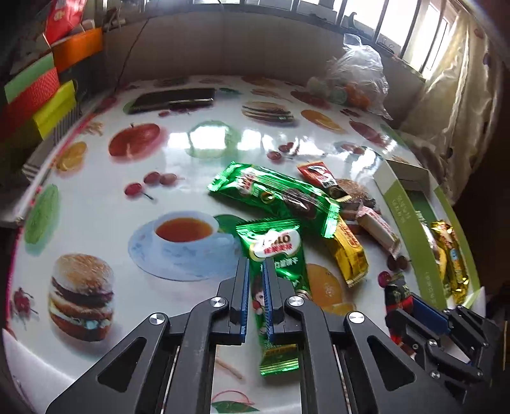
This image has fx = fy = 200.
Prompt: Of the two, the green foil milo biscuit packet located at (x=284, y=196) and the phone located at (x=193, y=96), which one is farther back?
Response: The more distant is the phone.

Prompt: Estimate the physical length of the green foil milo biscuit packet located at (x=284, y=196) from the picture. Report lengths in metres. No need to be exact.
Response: Roughly 0.13 metres at its longest.

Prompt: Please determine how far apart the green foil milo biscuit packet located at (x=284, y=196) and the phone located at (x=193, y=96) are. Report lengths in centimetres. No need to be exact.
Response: ~27 centimetres

